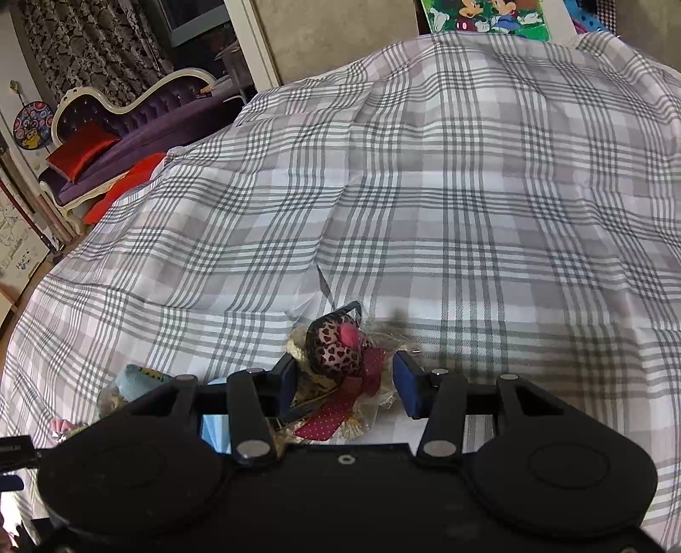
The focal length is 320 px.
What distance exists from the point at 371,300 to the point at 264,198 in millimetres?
218

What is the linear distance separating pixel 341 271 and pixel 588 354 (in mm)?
203

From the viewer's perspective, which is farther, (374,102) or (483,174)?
(374,102)

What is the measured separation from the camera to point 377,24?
470 millimetres

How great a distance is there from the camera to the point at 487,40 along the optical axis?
1.171ft

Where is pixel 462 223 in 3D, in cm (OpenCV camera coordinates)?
(10.5, -5.3, 27.7)

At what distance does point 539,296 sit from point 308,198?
26.3cm

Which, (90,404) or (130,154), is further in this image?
(130,154)

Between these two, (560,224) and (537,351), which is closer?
(537,351)

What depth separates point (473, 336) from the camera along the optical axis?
197mm

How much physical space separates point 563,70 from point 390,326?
44.3 cm

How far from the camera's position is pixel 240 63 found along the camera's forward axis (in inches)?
32.97

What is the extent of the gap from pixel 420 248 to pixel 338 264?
0.071 m

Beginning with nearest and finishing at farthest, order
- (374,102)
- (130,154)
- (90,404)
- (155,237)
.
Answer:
(90,404) < (155,237) < (374,102) < (130,154)

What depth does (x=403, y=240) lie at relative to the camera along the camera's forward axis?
0.899 ft

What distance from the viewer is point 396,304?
229 mm

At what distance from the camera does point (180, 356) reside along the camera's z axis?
26.1 centimetres

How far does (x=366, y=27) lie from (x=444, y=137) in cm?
38.6

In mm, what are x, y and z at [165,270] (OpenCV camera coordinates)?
(-208, -13, 318)

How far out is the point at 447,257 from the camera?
250mm

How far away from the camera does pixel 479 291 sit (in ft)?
0.721

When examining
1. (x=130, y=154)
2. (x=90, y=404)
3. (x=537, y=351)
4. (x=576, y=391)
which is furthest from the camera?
(x=130, y=154)

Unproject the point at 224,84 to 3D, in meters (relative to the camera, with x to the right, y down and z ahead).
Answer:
(-0.543, -0.868, 1.123)
